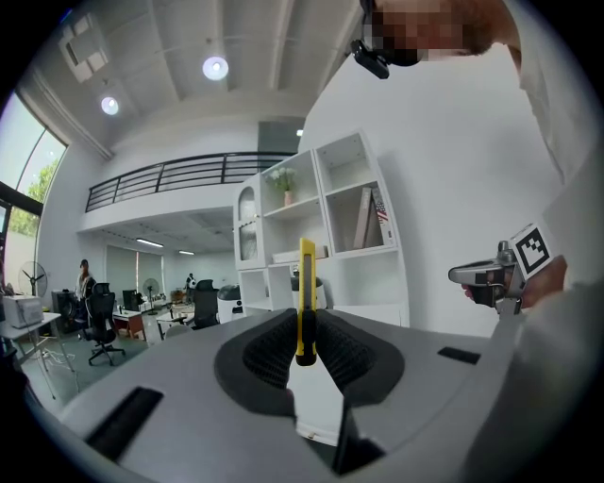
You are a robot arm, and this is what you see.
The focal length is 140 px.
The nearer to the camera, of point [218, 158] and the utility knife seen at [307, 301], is the utility knife seen at [307, 301].
